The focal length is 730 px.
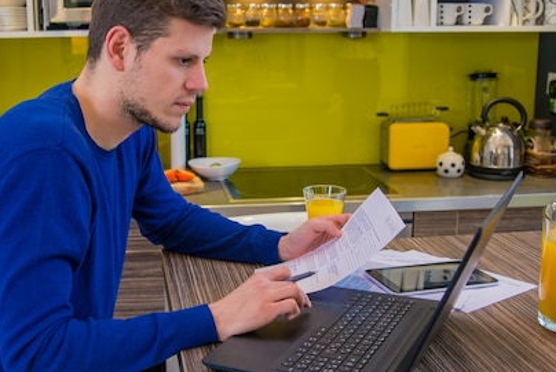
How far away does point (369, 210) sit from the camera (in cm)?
140

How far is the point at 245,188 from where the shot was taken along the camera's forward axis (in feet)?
9.52

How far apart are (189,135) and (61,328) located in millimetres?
1997

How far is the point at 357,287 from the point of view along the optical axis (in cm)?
141

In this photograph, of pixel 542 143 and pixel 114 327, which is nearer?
pixel 114 327

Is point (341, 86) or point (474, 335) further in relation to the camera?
point (341, 86)

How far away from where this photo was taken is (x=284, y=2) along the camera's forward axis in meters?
3.00

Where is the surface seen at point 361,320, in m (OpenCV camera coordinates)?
(0.14, 0.22, 1.24)

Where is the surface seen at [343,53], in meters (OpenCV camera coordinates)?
(0.28, -0.57, 3.16)

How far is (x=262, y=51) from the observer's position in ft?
10.2

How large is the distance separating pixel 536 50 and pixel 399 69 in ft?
2.01

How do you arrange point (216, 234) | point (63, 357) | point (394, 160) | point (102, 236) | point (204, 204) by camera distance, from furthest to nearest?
point (394, 160)
point (204, 204)
point (216, 234)
point (102, 236)
point (63, 357)

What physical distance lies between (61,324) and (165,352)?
6.5 inches

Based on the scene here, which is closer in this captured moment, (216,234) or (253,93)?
(216,234)

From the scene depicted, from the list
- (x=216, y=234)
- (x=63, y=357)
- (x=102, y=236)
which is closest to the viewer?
(x=63, y=357)

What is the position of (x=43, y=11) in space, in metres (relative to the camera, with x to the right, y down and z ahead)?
(-0.85, -0.63, 2.60)

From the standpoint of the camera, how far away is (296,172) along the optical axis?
10.3 ft

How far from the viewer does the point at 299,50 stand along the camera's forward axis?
312 cm

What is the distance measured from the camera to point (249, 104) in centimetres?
313

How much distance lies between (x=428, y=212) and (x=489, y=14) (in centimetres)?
87

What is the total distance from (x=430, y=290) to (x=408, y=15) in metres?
1.64

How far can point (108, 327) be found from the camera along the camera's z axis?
1137 millimetres

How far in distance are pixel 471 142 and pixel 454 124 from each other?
0.20 meters
